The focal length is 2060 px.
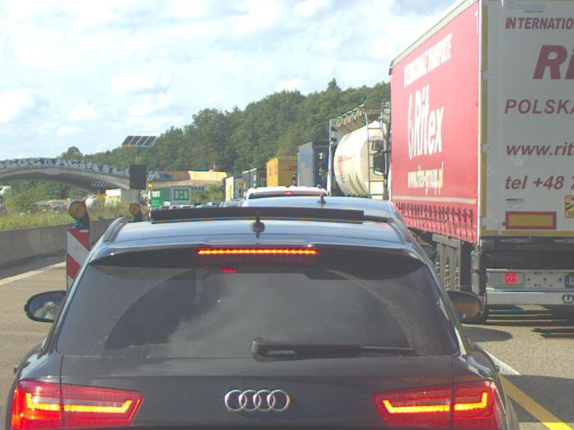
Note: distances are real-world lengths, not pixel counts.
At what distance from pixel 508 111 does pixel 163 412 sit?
16.2 metres

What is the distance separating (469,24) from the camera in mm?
26075

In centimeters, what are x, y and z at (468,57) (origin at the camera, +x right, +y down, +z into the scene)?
(230, -199, 2611)

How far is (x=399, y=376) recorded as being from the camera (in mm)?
6496

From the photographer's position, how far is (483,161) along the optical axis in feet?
79.2

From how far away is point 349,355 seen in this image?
688 cm

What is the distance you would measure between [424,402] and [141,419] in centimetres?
89

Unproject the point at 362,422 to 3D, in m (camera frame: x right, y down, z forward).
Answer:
(0.24, 0.65, 6.42)

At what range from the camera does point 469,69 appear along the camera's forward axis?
25.9 m

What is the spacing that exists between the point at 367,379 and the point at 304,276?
2.31ft

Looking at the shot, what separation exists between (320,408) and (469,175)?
1935 centimetres

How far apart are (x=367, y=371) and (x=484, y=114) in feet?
58.0

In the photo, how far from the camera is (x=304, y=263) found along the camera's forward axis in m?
6.96

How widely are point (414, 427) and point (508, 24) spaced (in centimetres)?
1622

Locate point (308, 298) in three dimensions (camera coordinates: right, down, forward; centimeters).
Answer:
(7, 26, 648)

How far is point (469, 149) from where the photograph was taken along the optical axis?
25.9 meters

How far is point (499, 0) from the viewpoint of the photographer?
22.7 m

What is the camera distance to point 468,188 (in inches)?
1020
